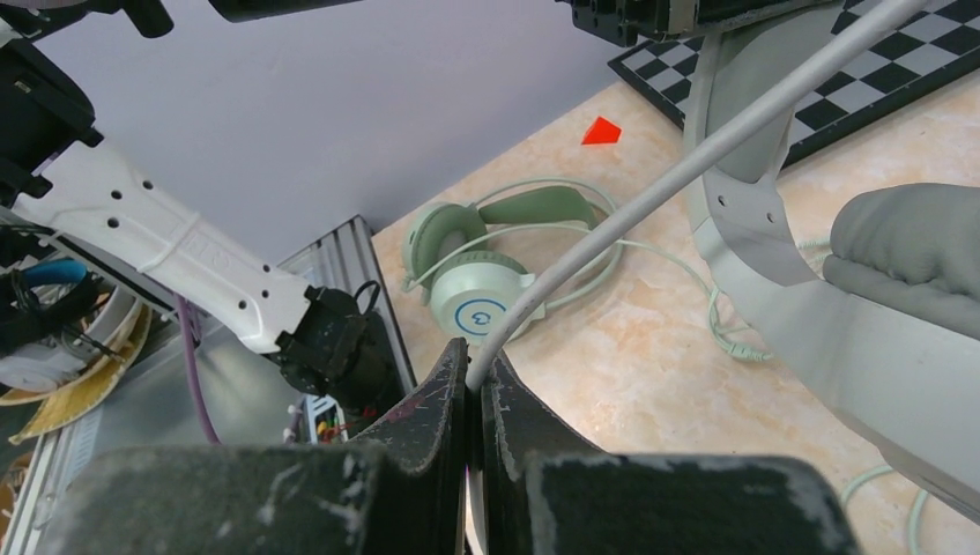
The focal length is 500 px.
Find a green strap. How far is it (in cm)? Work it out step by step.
Position in the image: (549, 205)
Edges: (490, 203), (592, 208)
Size in the image = sqrt((592 - 490)^2 + (208 - 203)^2) = 102 px
Physical size ≈ 11.7 cm
Distance = focal length * physical size / size in the image = 500 * 11.7 / 102 = 57.4 cm
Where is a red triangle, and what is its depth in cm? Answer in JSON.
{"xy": [603, 133], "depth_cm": 63.6}
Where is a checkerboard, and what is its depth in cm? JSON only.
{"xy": [927, 54], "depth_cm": 48.3}
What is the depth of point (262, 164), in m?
0.662
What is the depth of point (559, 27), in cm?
67.3
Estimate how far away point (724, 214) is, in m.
0.155
